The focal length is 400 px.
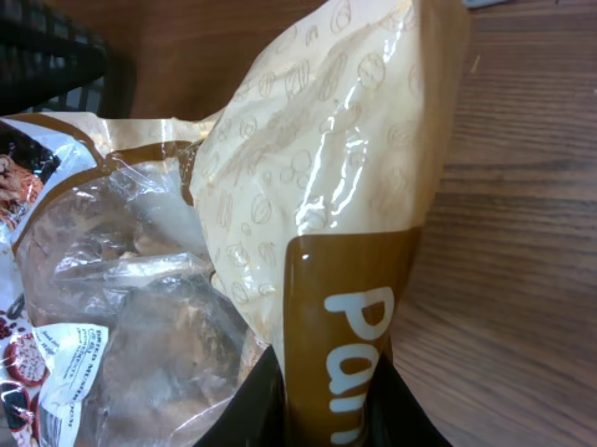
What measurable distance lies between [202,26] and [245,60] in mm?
96

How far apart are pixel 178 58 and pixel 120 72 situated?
0.368ft

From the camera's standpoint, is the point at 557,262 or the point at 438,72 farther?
the point at 557,262

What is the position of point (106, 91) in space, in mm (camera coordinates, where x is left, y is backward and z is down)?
(248, -543, -172)

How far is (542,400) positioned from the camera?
0.238 metres

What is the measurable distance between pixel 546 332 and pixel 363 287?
233mm

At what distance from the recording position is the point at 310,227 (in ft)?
0.225

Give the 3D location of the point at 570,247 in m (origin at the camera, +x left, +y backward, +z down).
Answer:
(-0.169, -0.236, 0.015)

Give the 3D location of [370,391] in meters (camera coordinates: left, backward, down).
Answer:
(-0.014, -0.075, 0.032)

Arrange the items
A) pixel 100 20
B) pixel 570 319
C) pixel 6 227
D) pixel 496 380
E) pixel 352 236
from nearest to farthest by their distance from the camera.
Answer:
pixel 352 236 < pixel 6 227 < pixel 570 319 < pixel 496 380 < pixel 100 20

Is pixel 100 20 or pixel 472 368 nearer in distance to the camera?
pixel 472 368

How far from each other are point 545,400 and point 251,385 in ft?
0.802

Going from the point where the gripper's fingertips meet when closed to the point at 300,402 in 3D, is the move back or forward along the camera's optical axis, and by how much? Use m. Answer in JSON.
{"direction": "back", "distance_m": 0.021}

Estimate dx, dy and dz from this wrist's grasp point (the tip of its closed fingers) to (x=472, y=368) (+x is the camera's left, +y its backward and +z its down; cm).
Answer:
(-11.1, -17.1, 6.5)

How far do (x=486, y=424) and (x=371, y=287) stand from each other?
0.253 m

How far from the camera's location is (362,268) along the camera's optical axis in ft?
0.219

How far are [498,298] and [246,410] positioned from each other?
0.241 m

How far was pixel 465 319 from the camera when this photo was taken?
0.889 ft

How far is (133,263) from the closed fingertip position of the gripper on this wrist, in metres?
0.105

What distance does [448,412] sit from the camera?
27.3 cm

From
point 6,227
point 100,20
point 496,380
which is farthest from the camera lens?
point 100,20

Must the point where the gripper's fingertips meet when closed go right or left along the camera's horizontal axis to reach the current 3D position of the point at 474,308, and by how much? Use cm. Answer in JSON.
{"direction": "right", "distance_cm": 11.3}

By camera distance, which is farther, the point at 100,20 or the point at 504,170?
the point at 100,20

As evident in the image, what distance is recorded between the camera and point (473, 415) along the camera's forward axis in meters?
0.263

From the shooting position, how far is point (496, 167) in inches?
10.49

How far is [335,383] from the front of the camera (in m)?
0.071

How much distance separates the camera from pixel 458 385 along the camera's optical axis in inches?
10.65
